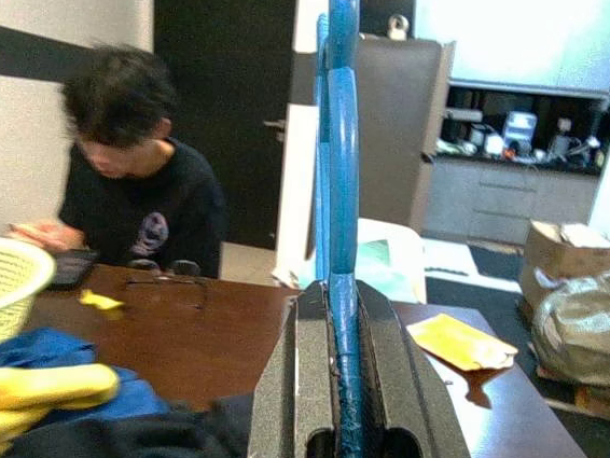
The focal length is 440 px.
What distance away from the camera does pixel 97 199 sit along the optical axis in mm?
907

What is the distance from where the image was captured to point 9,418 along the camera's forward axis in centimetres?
27.8

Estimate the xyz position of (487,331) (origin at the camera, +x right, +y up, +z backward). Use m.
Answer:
(0.291, -0.163, -0.690)

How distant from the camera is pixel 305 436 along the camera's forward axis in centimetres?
6.4

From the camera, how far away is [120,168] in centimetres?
82.0

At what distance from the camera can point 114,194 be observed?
896 millimetres

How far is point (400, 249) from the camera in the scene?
42.35 inches

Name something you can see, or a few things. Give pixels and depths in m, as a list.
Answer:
- person [133, 186]: 0.890 m

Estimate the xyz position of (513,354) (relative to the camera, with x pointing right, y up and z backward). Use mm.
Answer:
(298, -179, -617)

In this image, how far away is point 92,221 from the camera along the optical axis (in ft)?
3.019

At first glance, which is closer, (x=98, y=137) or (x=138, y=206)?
(x=98, y=137)

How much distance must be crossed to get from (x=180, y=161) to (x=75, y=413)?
2.117ft

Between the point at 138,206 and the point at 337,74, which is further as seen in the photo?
the point at 138,206

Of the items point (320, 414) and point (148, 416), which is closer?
point (320, 414)

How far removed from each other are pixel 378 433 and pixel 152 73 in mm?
837

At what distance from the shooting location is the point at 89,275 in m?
0.746

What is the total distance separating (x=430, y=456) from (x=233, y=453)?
0.971 feet

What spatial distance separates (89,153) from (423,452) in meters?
0.853
